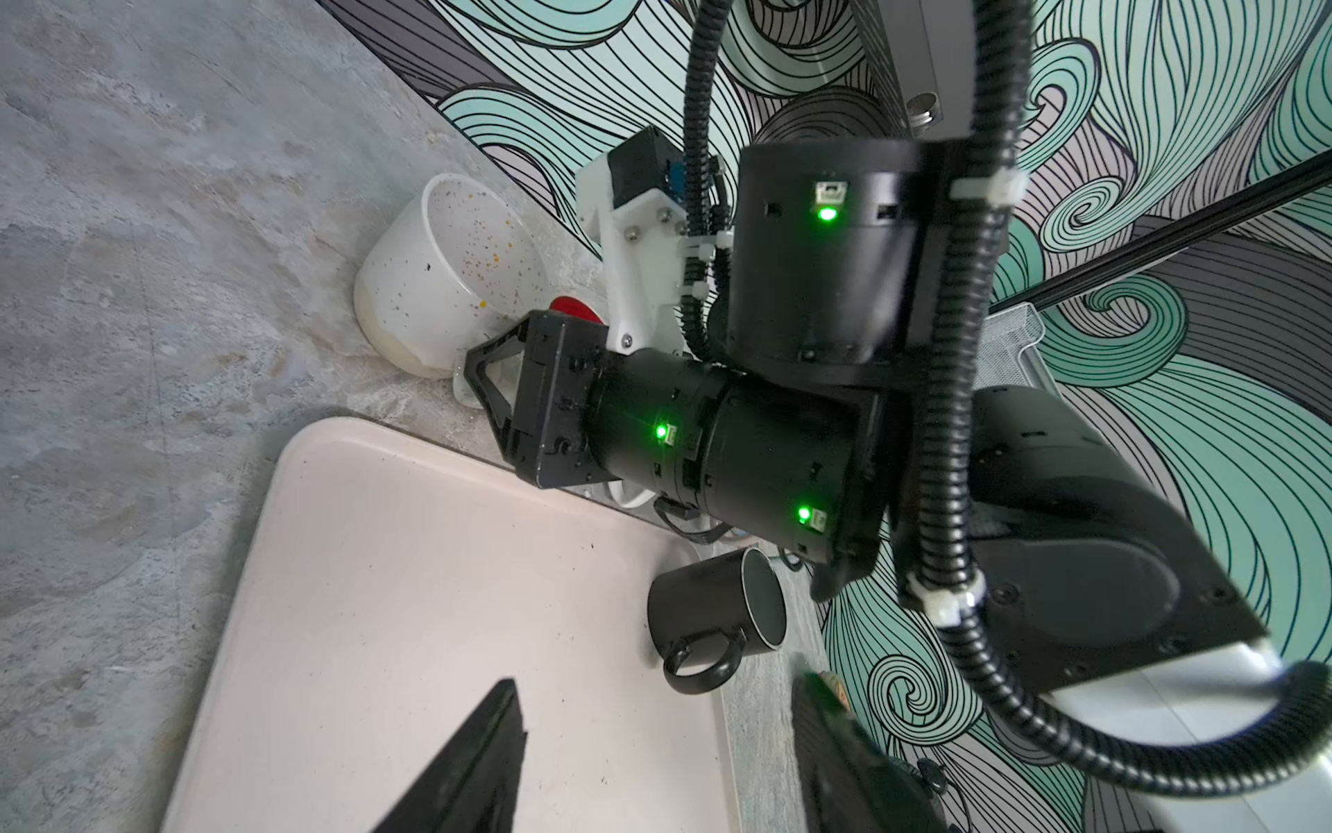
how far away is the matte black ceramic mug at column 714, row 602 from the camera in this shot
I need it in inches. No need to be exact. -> 15 in.
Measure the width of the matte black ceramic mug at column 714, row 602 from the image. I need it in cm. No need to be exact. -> Probably around 12 cm.
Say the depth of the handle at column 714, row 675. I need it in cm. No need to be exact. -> Somewhere near 34 cm.
